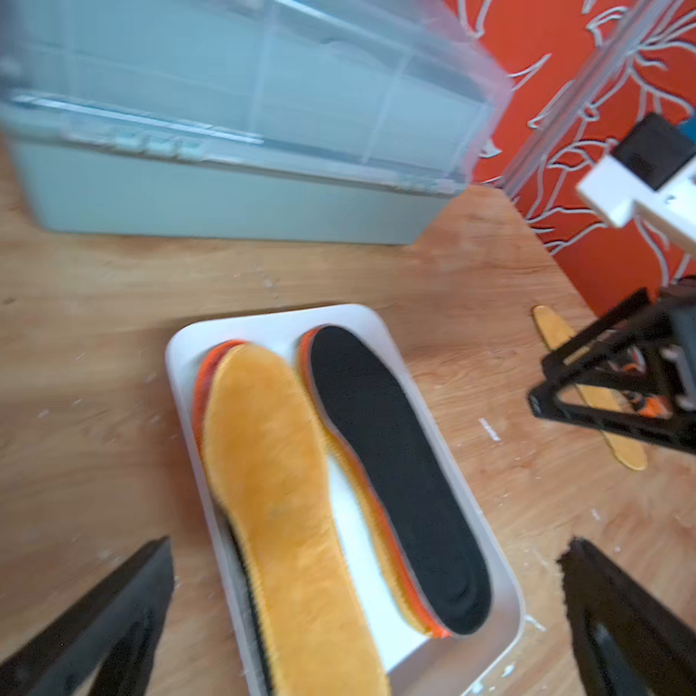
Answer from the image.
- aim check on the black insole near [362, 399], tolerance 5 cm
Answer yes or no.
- no
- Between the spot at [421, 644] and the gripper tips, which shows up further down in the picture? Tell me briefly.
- The spot at [421, 644] is further down in the picture.
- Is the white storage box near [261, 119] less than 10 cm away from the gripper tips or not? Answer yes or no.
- no
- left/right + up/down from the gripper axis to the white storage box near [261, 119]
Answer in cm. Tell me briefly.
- It's 7.4 cm to the left and 9.2 cm up.
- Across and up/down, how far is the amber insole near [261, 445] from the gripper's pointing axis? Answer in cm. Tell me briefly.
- It's 6.6 cm to the left and 8.7 cm down.
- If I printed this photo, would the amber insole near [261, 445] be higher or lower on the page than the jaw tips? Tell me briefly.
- The amber insole near [261, 445] is higher in the photo.
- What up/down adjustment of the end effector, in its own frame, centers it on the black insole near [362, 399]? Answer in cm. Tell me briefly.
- It's 9.9 cm down.
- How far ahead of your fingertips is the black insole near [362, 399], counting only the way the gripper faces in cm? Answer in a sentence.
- Measured along the approach axis, the fingertips are short of the black insole near [362, 399] by 20.1 cm.
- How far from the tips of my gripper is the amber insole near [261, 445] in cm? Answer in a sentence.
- From the fingertips, the distance to the amber insole near [261, 445] comes to 17.5 cm.
